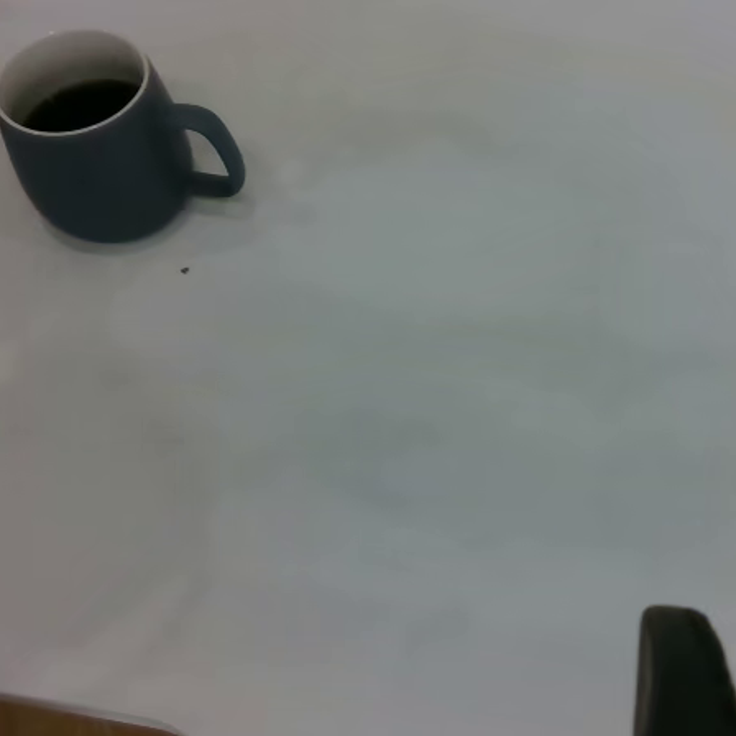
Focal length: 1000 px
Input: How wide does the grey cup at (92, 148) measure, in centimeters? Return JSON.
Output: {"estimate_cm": 9.7}
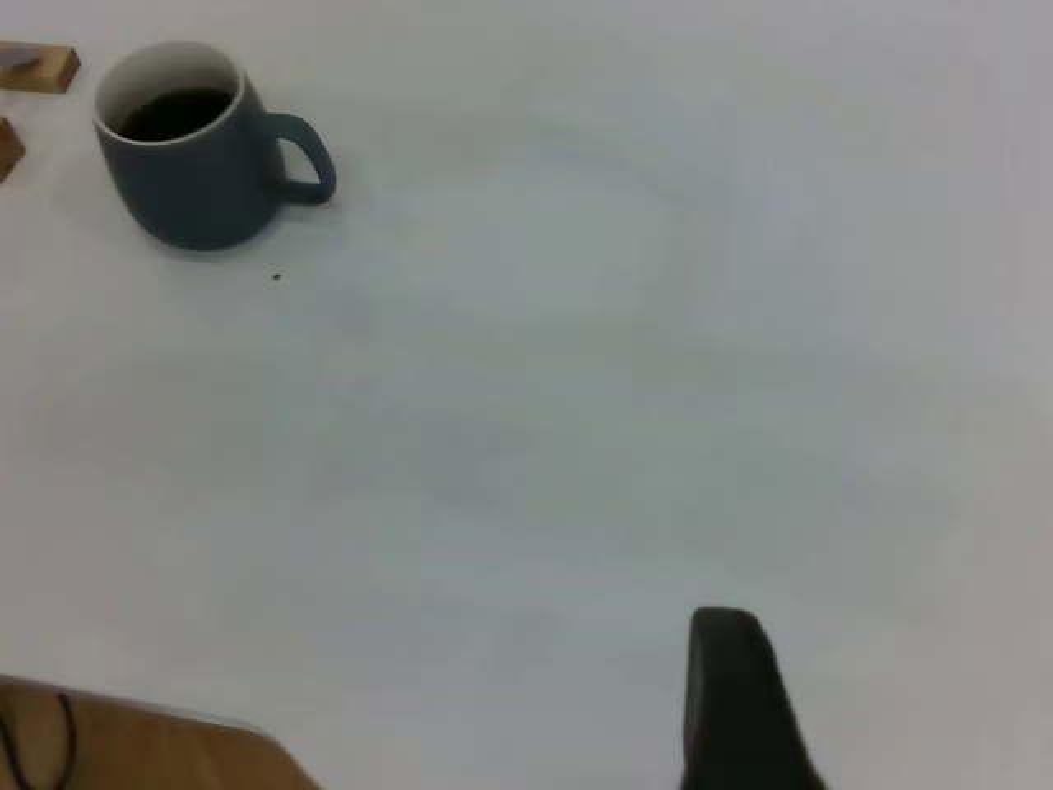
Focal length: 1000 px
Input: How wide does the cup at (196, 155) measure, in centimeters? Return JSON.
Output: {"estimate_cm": 9.5}
